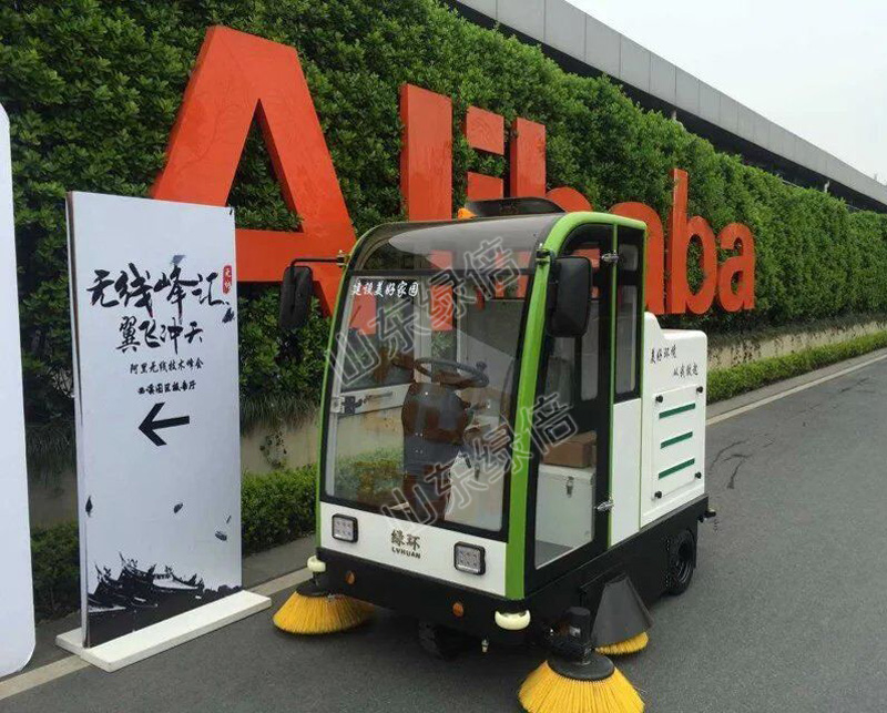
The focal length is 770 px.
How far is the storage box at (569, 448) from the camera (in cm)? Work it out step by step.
Edges: (544, 454), (595, 454)
True size: about 27.1 cm
Size in pixels = 595 - 544 = 51 px
Distance from the camera = focal length * true size / size in pixels = 770 * 27.1 / 51 = 409.2 cm
